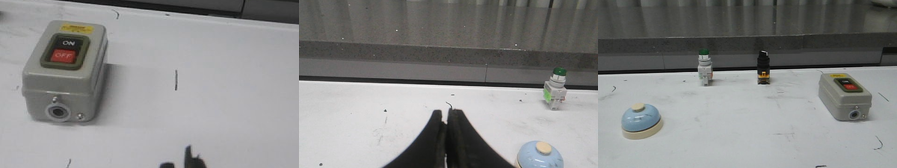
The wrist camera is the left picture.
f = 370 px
How much jaw opening does the switch box at column 64, row 70 require? Round it.
Roughly 7 centimeters
What's the distance to the switch box at column 64, row 70 from the camera position? Round it.
Roughly 30 centimeters
